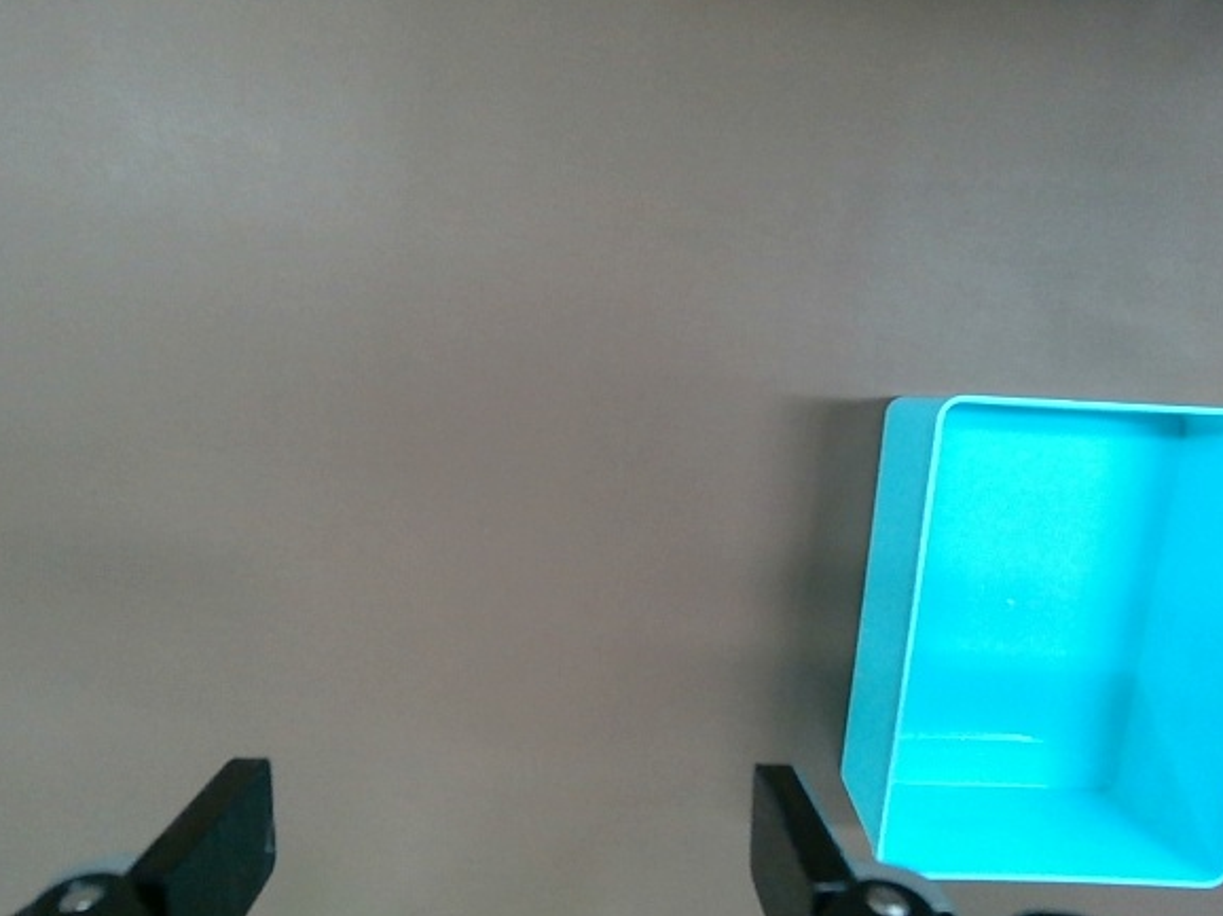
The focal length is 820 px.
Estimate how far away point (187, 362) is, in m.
0.558
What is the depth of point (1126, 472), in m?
0.591
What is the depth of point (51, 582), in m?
0.587
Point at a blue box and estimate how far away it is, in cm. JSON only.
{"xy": [1046, 730], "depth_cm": 63.1}
